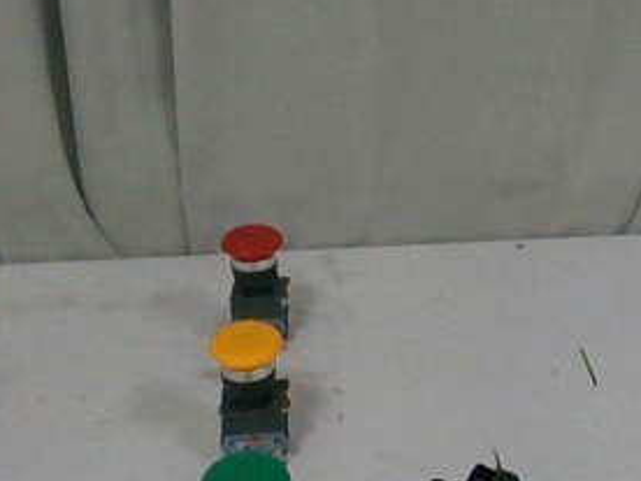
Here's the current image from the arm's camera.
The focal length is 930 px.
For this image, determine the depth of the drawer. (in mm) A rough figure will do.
Not visible.

